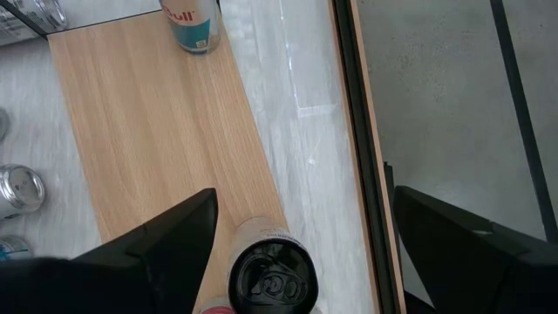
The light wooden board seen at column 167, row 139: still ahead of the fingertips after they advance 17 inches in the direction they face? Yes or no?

No

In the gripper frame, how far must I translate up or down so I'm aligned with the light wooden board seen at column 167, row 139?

Down by 3.8 centimeters

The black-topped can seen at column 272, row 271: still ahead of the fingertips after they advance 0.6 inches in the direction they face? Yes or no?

Yes

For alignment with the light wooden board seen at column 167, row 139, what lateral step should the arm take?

Left by 13.4 centimeters

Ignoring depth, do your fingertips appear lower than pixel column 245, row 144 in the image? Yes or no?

Yes

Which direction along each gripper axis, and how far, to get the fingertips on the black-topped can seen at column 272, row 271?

Left by 1.3 centimeters, then down by 6.4 centimeters, then forward by 3.4 centimeters

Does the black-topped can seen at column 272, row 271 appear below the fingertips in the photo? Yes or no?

Yes

